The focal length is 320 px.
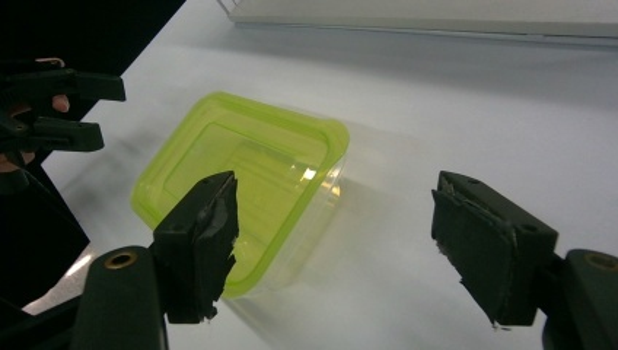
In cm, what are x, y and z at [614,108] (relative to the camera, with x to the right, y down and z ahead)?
(15.9, -3.4, 16.4)

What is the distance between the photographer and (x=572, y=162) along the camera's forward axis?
0.530ft

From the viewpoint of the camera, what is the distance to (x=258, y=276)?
0.169 meters

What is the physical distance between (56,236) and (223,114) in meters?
1.217

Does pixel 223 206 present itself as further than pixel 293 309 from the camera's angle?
No

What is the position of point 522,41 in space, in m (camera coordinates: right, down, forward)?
(0.140, -0.087, 0.206)

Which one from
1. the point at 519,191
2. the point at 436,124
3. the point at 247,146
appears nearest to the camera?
the point at 519,191

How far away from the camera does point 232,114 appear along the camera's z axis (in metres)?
0.240

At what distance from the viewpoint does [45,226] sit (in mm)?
1068

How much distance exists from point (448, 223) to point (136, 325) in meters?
0.083

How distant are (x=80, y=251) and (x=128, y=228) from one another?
45.68 inches

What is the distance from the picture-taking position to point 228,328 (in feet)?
0.679

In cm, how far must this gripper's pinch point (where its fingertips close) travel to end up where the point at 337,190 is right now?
10.7

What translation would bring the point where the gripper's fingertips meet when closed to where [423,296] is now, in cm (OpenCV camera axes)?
(5.1, 5.7, 5.2)

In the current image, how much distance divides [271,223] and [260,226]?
10 millimetres

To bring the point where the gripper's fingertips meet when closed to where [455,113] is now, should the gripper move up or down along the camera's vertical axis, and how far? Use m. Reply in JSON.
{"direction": "up", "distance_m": 0.047}

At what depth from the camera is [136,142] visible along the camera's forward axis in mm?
374

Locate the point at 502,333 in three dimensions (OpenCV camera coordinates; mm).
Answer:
(88, 72, 143)

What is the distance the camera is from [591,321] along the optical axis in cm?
5.3

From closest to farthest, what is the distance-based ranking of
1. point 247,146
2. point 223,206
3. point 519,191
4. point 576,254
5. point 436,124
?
1. point 576,254
2. point 223,206
3. point 519,191
4. point 436,124
5. point 247,146

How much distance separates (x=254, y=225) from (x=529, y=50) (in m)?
0.217

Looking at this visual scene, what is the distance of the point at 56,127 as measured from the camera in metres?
0.228

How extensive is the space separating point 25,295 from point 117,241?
1.200m

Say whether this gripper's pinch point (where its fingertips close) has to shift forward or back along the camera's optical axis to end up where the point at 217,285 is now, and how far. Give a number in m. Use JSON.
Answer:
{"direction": "back", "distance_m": 0.029}

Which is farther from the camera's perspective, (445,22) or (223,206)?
(445,22)

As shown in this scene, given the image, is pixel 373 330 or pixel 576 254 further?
pixel 373 330

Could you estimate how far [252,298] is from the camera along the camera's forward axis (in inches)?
8.27
